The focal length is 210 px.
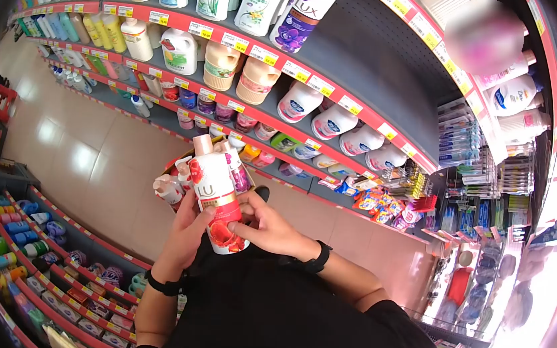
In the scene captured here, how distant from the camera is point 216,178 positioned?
12.79 inches

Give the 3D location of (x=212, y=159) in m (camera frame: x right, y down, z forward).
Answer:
(-0.105, -0.023, 0.317)

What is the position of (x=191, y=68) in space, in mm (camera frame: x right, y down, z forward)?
(-283, -342, 557)

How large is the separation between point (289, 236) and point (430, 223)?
1829mm

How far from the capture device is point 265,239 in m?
0.33

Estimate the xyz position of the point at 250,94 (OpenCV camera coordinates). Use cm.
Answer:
(-9.4, -26.9, 66.0)

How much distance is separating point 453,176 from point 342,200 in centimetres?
86.7

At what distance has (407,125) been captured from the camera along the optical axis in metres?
0.57

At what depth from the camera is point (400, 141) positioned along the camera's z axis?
1.691 ft

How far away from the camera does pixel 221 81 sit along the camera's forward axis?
1.990 feet

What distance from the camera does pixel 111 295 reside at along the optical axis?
0.60m

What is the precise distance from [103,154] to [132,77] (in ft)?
2.46

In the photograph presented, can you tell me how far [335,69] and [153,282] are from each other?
63.3 cm

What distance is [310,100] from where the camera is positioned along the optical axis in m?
0.58

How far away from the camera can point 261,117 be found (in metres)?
0.77

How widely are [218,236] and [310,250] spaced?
16.2 cm

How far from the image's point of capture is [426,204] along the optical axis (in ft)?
4.35

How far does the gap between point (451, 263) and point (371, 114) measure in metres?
3.00
